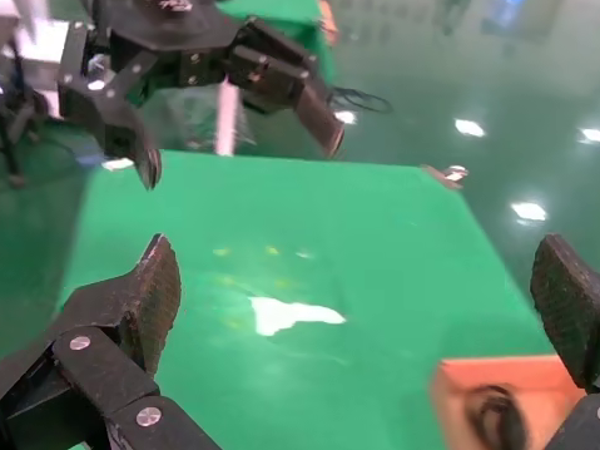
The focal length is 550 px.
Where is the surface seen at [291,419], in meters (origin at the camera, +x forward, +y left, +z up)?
(0.558, 0.009, -0.197)

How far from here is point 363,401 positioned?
587 millimetres

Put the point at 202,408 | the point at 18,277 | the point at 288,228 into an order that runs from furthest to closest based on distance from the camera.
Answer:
the point at 18,277
the point at 288,228
the point at 202,408

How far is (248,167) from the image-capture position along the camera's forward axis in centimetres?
89.3

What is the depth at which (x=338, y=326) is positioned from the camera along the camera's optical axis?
662mm

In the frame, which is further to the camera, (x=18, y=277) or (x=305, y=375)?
(x=18, y=277)

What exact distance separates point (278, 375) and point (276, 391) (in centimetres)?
2.0

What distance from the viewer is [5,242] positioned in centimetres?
167.6

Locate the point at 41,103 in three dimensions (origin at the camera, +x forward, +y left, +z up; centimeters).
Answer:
(208.8, 97.8, 46.1)

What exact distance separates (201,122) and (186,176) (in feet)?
4.817

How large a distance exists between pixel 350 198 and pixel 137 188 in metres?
0.325

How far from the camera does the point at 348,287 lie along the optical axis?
0.716 m

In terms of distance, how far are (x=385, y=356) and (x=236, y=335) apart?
0.174 m

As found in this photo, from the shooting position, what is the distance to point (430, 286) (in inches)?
29.32

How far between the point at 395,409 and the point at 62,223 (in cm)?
148.2

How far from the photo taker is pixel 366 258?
767mm

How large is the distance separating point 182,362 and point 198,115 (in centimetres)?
182.4

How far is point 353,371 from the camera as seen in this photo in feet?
2.013

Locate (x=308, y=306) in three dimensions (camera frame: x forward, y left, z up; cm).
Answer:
(68.0, -1.1, -10.1)

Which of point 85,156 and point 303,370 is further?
point 85,156

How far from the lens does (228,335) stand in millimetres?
628

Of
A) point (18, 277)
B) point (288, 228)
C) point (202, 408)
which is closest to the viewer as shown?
point (202, 408)

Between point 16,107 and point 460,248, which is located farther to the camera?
point 16,107
